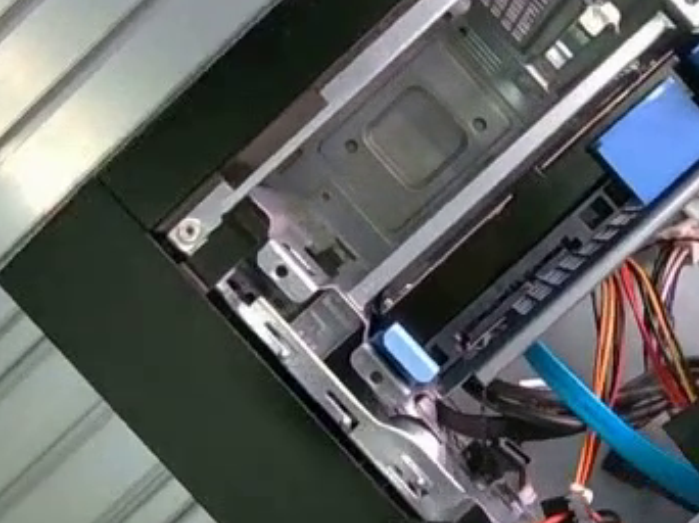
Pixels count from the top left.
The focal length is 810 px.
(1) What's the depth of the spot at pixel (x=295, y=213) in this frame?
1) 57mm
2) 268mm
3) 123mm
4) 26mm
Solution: 2) 268mm
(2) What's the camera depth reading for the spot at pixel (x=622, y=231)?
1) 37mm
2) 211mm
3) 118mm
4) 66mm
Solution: 2) 211mm
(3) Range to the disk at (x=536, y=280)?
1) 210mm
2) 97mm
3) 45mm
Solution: 1) 210mm
